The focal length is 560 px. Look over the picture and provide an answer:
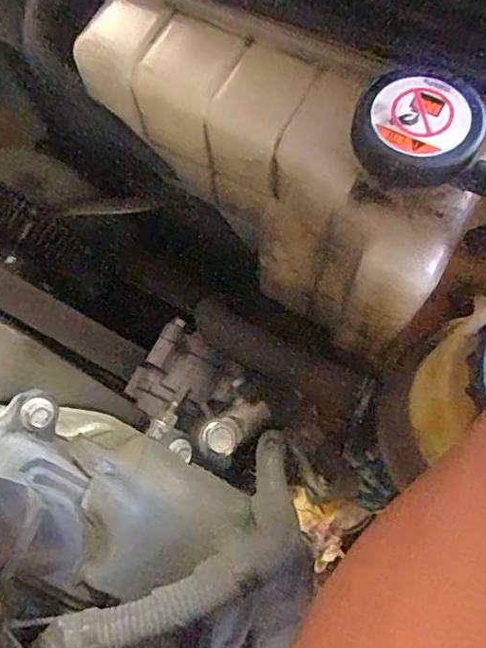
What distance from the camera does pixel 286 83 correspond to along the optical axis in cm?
25.9

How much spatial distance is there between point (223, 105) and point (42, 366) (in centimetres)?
16.5

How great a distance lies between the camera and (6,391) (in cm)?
29.6

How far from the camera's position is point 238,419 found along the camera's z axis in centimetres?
35.5

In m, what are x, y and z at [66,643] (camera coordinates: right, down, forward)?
(-0.065, 0.119, 0.208)

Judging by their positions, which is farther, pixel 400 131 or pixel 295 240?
pixel 295 240

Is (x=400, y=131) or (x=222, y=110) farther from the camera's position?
(x=222, y=110)

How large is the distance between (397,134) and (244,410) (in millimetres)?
199

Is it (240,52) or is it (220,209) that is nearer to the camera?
(240,52)

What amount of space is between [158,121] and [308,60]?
3.11 inches

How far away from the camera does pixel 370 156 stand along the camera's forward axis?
22.1 cm

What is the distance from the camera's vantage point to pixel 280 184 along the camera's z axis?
27.1 cm

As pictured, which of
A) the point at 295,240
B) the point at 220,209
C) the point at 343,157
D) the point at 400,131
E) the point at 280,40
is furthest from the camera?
the point at 220,209

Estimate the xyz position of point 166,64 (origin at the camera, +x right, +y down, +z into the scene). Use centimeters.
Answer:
(-3.6, -12.3, 26.7)

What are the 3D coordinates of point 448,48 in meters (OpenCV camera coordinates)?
(0.104, -0.139, 0.287)

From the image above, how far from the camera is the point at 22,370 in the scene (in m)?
0.300

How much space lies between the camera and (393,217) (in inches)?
9.48

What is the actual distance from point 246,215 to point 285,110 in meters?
0.079

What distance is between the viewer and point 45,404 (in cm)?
26.5

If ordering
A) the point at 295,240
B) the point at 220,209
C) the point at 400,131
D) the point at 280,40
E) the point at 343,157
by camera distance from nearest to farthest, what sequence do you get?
1. the point at 400,131
2. the point at 343,157
3. the point at 280,40
4. the point at 295,240
5. the point at 220,209

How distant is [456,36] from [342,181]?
0.385 ft

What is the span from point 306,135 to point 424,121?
5.4 centimetres

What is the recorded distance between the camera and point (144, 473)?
0.885 ft
